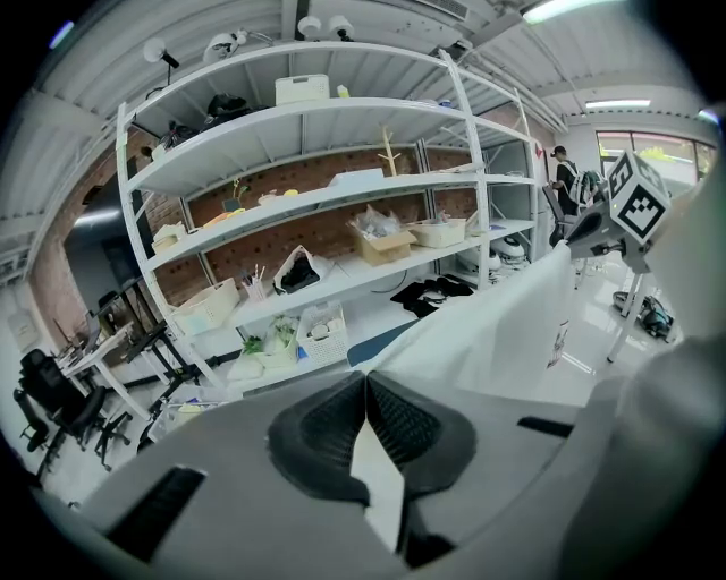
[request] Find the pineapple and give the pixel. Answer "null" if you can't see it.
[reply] null
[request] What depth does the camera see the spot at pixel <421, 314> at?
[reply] 1.08 metres
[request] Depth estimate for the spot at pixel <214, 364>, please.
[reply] 1.25 metres
